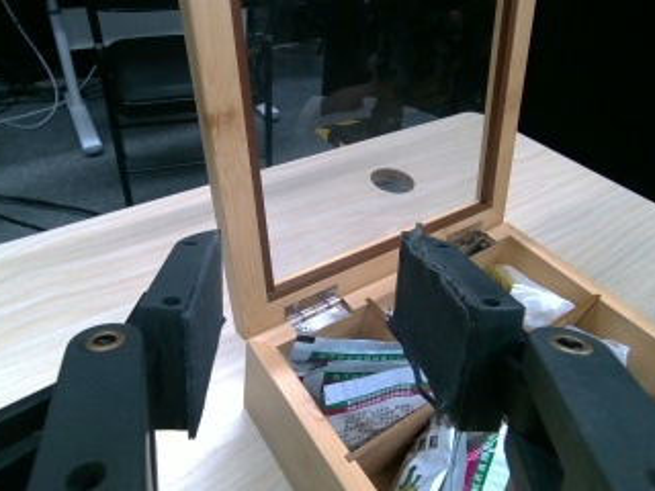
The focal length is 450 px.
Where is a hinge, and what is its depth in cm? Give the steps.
Position in the image: (314, 311)
Endpoints: (310, 297), (325, 326)
Apparent size = sqrt((325 - 310)^2 + (326 - 297)^2) = 33 px
True size ≈ 1.9 cm
Depth = focal length * true size / apparent size = 450 * 1.9 / 33 = 25.9 cm
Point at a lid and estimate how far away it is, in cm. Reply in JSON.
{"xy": [314, 215], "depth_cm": 25.5}
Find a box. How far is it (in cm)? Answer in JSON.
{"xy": [422, 158], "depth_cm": 28.6}
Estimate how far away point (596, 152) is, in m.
0.955
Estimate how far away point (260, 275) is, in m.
0.239
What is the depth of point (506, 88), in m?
0.290
